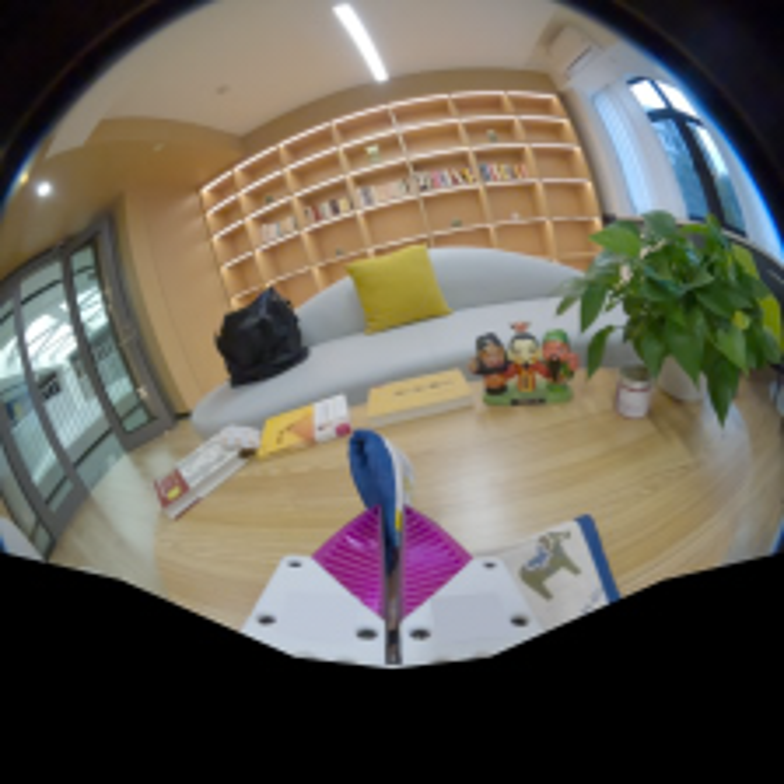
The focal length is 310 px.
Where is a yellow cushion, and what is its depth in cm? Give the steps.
Pixel: (400, 288)
Edge pixels: (363, 298), (437, 278)
Size in the image = sqrt((437 - 363)^2 + (298 - 278)^2) = 77 px
True size: about 36.6 cm
Distance = focal length * true size / size in the image = 310 * 36.6 / 77 = 147.4 cm
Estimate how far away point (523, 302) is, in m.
1.331
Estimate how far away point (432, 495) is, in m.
0.399
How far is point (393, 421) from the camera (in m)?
0.583
